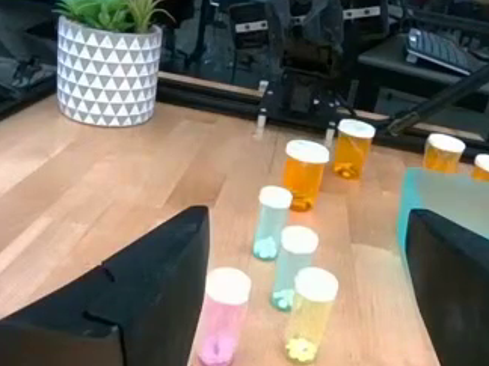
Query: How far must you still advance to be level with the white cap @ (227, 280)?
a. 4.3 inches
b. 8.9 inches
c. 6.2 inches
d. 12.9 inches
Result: c
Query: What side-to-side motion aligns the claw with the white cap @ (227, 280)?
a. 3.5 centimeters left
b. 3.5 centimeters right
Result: a
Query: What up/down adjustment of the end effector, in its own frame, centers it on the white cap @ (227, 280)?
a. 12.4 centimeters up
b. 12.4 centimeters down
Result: b
